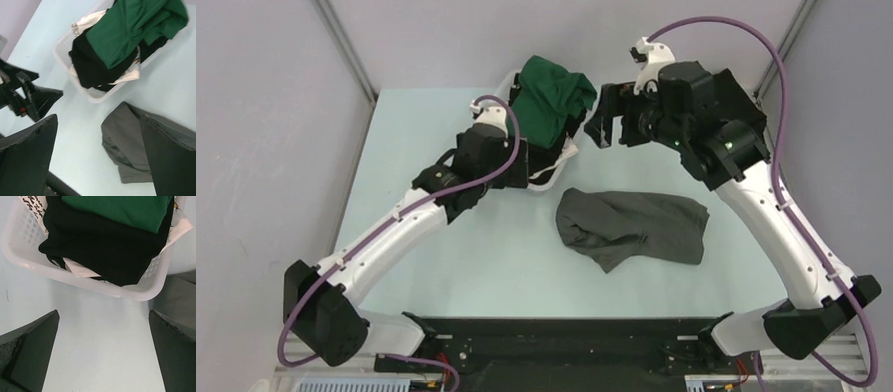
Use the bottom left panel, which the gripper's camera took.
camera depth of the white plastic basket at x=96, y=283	24.8cm
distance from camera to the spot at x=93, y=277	25.5cm
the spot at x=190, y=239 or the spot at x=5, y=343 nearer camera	the spot at x=5, y=343
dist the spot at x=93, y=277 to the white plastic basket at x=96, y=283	1.4cm
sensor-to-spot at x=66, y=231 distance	24.4cm
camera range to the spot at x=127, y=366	33.7cm
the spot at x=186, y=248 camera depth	36.2cm
